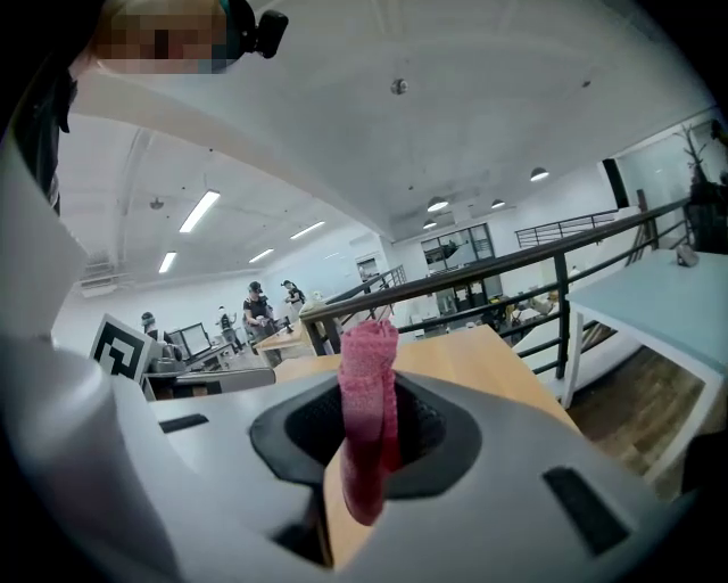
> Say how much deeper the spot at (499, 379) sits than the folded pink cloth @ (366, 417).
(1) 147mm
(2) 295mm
(2) 295mm
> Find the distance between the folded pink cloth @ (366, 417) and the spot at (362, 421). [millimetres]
4mm
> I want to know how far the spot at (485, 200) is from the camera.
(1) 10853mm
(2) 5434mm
(2) 5434mm
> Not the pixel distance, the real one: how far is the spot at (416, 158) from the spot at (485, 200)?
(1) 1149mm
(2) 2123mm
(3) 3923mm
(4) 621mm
(3) 3923mm
